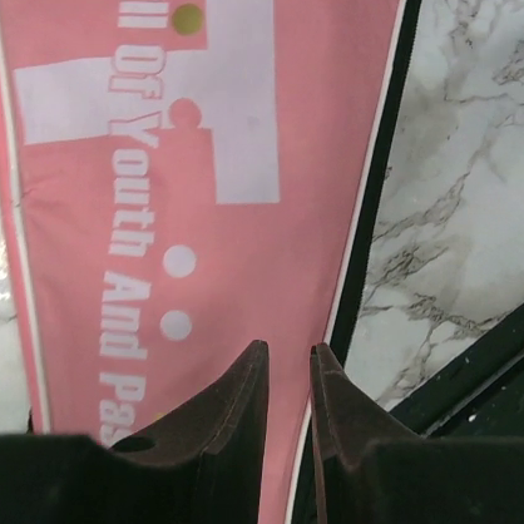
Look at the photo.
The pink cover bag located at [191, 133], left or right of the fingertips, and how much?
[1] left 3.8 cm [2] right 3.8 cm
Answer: [1] left 3.8 cm
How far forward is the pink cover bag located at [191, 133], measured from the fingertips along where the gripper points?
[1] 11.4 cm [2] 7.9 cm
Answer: [2] 7.9 cm
